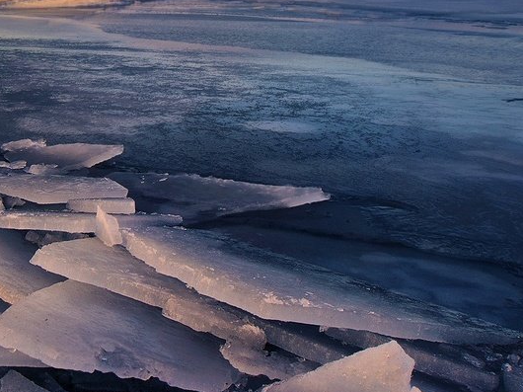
Determine the length of the ice shard at column 110, row 337. (Unit: m)
Answer: About 0.53 meters.
What's the straight distance from the floating ice chunk at column 301, row 288 over to the ice shard at column 110, row 337? (Unit: m)
Answer: About 0.48 meters.
Actual length of the floating ice chunk at column 301, row 288, please. (Unit: m)
Answer: About 0.95 meters.
